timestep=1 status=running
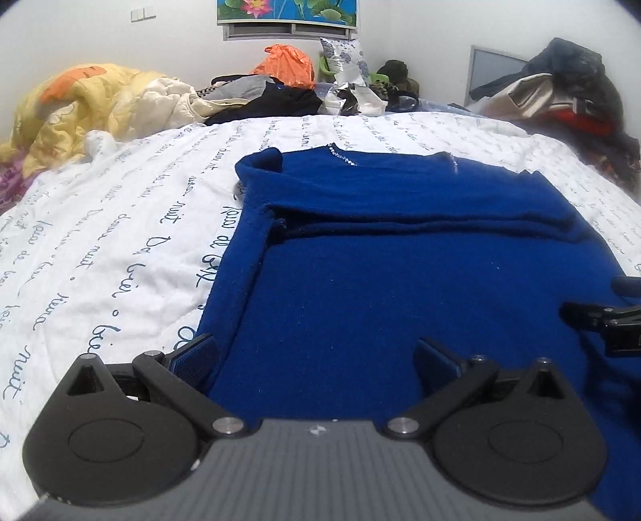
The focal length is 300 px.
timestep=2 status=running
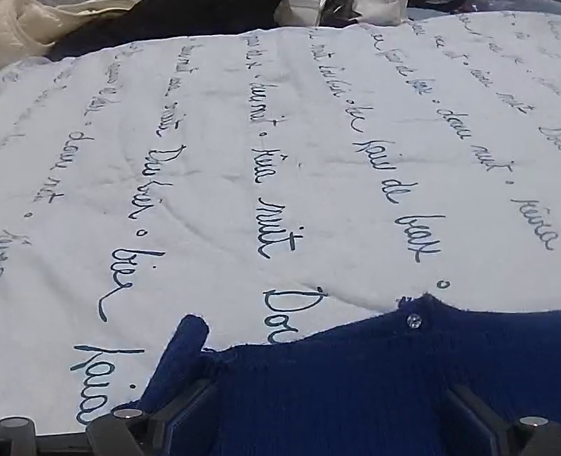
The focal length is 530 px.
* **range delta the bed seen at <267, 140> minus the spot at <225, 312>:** 12.6 cm
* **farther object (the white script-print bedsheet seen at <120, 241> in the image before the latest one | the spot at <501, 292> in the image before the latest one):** the white script-print bedsheet seen at <120, 241> in the image before the latest one
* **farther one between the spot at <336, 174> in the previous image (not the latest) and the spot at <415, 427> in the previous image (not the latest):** the spot at <336, 174> in the previous image (not the latest)
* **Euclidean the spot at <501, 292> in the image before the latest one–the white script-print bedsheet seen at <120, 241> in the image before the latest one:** 31.3 cm
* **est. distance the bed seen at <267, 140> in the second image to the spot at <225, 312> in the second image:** 15.3 cm
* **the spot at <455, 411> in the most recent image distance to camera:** 12.9 cm
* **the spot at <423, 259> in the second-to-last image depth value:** 20.2 cm
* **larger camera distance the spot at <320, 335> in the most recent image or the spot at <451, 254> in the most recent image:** the spot at <451, 254> in the most recent image
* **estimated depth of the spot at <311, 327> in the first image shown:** 16.0 cm
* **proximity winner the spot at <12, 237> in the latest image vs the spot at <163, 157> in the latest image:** the spot at <12, 237> in the latest image
